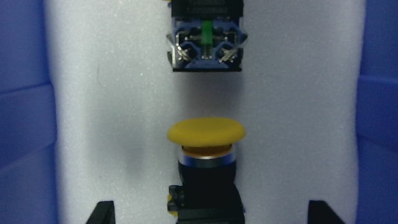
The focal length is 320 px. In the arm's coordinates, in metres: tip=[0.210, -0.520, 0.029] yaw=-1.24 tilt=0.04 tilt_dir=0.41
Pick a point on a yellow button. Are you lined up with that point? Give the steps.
Yellow button: pixel (206, 134)
Where the gripper would land: (214, 206)
Error right in the picture ~ -0.003 m
Error up in the picture ~ 0.037 m
Picture right, in the arm's axes = (cos(yaw), sin(yaw)) = (cos(-1.24), sin(-1.24)) = (0.325, -0.946)
Picture up, in the arm's axes = (-sin(yaw), cos(yaw)) = (0.946, 0.325)
Move = error right * picture right + error up * picture up = -0.003 * (0.325, -0.946) + 0.037 * (0.946, 0.325) = (0.034, 0.015) m
New position = tip + move = (0.210, -0.520) + (0.034, 0.015) = (0.244, -0.505) m
Length of the move = sqrt(0.034**2 + 0.015**2) = 0.037 m
Lined up (within 0.02 m)? 0.037 >= 0.02, so no
